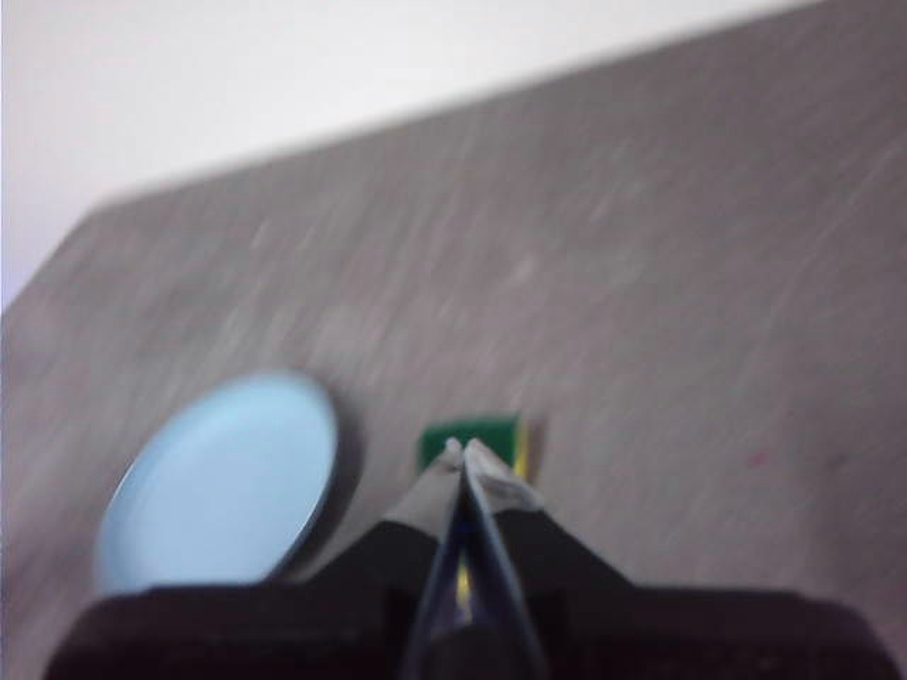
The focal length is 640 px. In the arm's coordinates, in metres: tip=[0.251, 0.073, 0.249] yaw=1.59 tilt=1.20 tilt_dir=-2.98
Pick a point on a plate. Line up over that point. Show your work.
Plate: pixel (220, 483)
Going straight down, the gripper lands: below the picture
Offset right in the picture ≈ -0.283 m
Offset up in the picture ≈ 0.198 m
Picture right, in the arm's axes = (cos(yaw), sin(yaw)) = (cos(1.59), sin(1.59)) = (-0.019, 1.000)
Picture up, in the arm's axes = (-sin(yaw), cos(yaw)) = (-1.000, -0.019)
Move = offset right × picture right + offset up × picture up = -0.283 × (-0.019, 1.000) + 0.198 × (-1.000, -0.019) = (-0.193, -0.287) m
New position = tip + move = (0.251, 0.073) + (-0.193, -0.287) = (0.058, -0.214) m
Distance to move = √((-0.193)² + (-0.287)²) = 0.346 m
Already lined up (within 0.02 m)? 0.346 ≥ 0.02, so no
